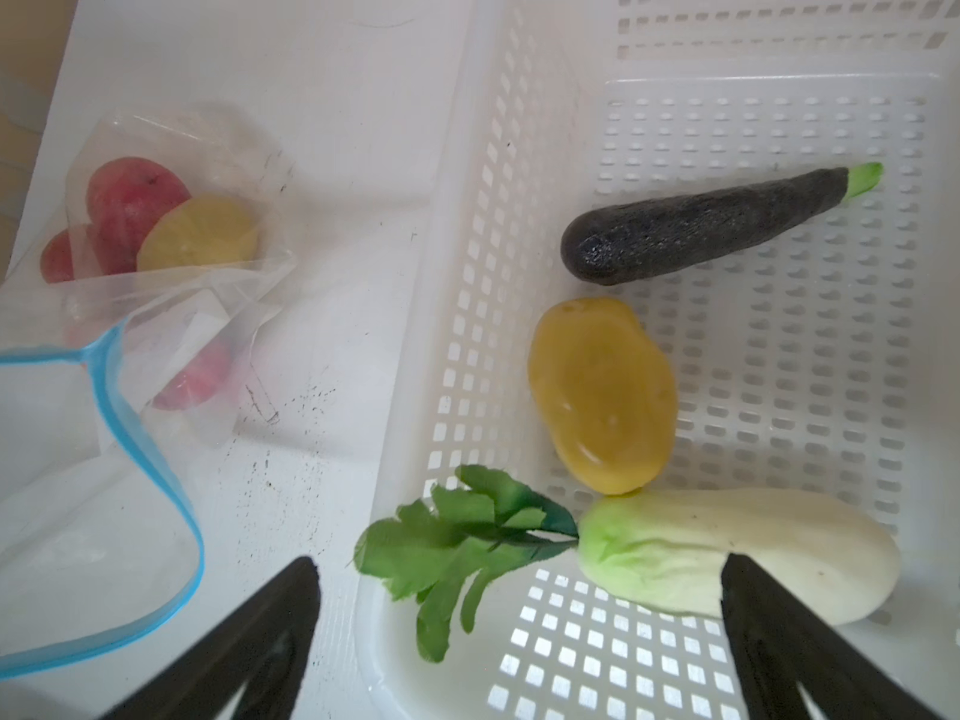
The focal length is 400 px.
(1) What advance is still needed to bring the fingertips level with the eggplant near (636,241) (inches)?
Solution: ~5.7 inches
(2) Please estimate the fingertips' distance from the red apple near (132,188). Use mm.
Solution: ~377 millimeters
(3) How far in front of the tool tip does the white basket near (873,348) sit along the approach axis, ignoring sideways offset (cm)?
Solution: ~12.2 centimeters
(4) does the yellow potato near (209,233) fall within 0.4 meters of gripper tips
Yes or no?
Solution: Yes
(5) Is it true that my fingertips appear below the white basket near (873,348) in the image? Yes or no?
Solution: Yes
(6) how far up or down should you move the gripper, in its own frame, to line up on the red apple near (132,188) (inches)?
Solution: 2.1 inches up
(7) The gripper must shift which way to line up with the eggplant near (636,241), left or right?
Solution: Right
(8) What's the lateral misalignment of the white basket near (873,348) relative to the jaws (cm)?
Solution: 18.2 centimeters to the right
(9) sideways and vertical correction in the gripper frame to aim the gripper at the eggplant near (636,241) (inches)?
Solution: 2.4 inches to the right and 1.6 inches up
